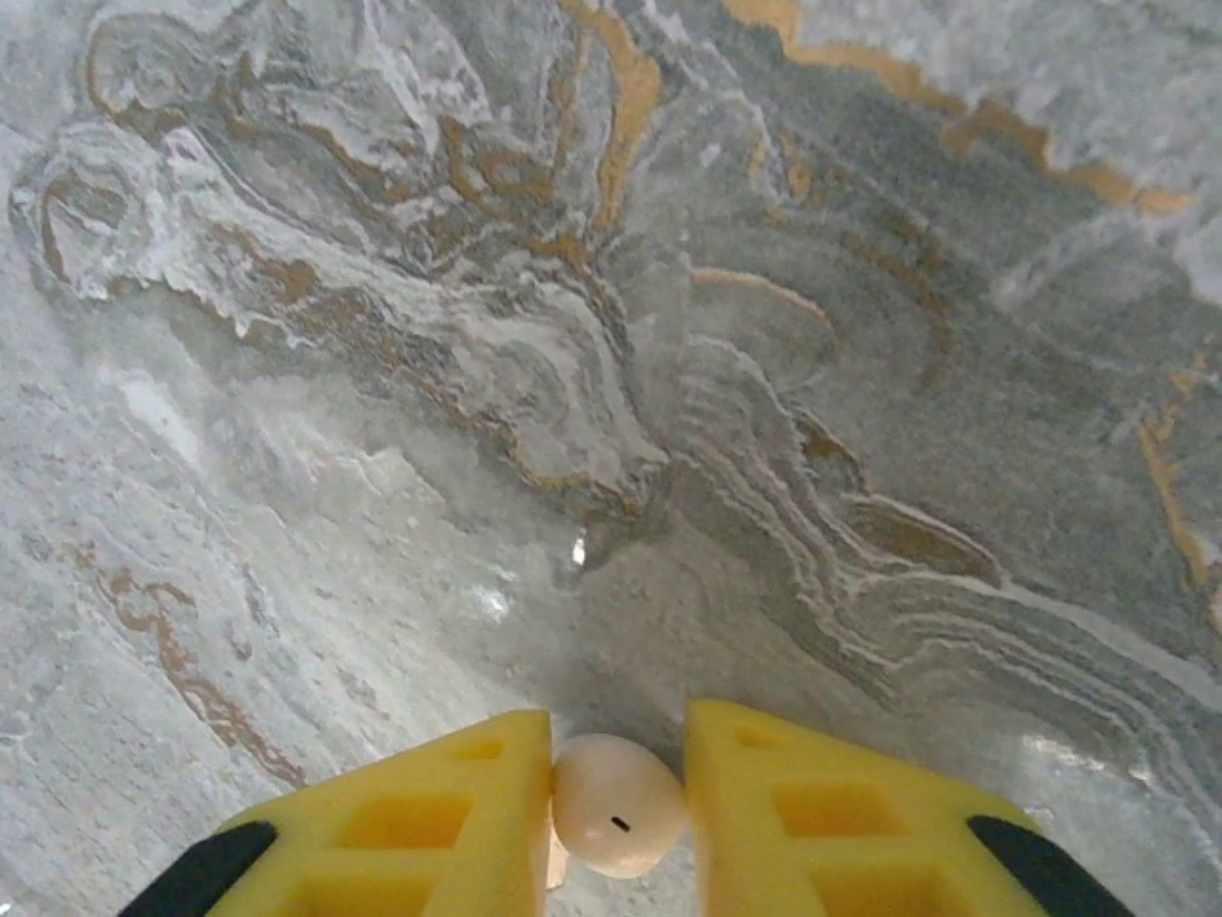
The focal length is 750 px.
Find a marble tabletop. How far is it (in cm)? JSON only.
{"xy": [611, 287], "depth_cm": 8.0}
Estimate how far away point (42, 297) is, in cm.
11.4
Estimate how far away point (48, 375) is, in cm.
11.9
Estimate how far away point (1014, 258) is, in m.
0.066
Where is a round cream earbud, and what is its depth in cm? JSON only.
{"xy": [617, 807], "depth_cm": 8.9}
